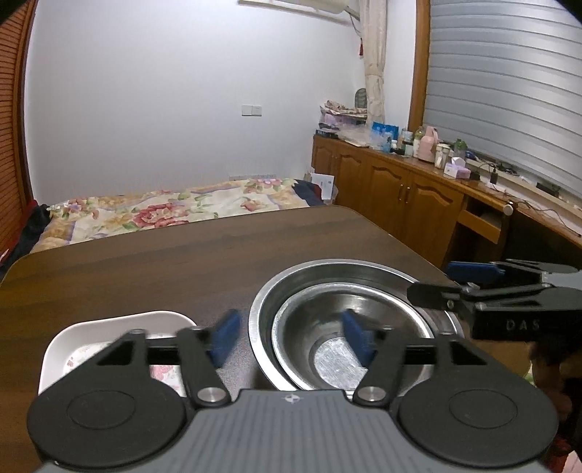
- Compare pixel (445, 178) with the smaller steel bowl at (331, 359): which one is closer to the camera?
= smaller steel bowl at (331, 359)
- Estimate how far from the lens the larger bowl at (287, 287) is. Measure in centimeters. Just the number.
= 21.6
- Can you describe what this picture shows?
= A black gripper is held over a brown table with a white dish, shiny bowls stacked one inside the other and a floral cloth, while a cluttered wooden cabinet stands by a window with closed blinds.
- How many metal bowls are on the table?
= Two
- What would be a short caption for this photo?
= Nested metal bowls on a table
